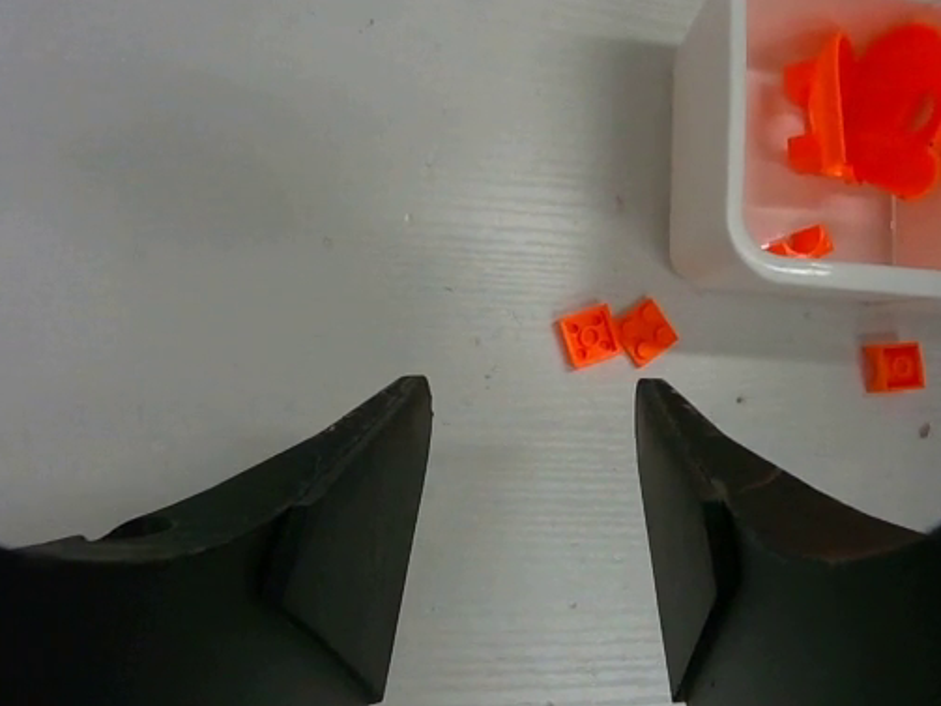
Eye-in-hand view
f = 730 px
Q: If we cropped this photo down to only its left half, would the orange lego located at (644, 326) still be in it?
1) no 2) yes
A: 1
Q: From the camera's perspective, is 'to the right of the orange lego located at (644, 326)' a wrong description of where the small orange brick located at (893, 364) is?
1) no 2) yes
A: 1
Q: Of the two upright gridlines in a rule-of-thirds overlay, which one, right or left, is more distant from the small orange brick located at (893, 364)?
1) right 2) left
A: 2
